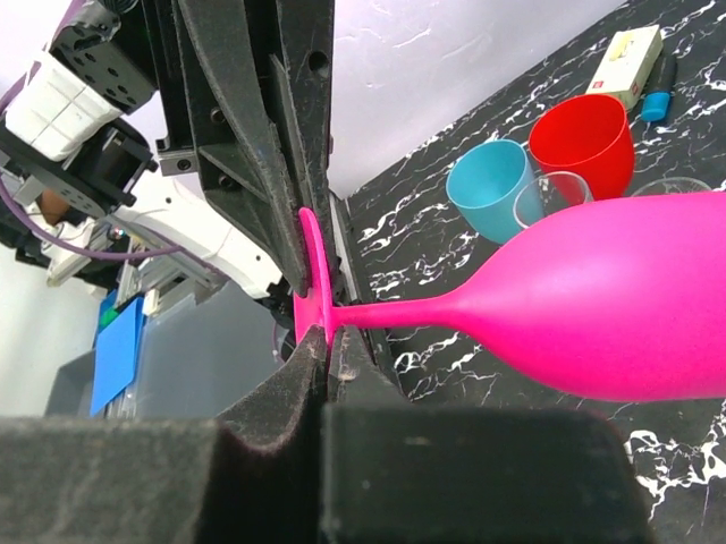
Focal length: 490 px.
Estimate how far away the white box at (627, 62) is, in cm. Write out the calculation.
True span ≈ 6.3 cm
Opposite edges: (606, 52), (649, 72)
Span in pixels = sqrt((649 - 606)^2 + (72 - 52)^2) = 47 px
Depth = focal length * true span / span in pixels = 490 * 6.3 / 47 = 65.7 cm
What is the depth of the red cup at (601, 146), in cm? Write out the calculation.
True span ≈ 9.2 cm
Opposite edges: (543, 115), (633, 164)
Span in pixels = sqrt((633 - 543)^2 + (164 - 115)^2) = 102 px
Depth = focal length * true span / span in pixels = 490 * 9.2 / 102 = 44.2 cm
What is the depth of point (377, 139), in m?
0.858
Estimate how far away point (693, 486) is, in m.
0.387
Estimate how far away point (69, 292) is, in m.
2.692
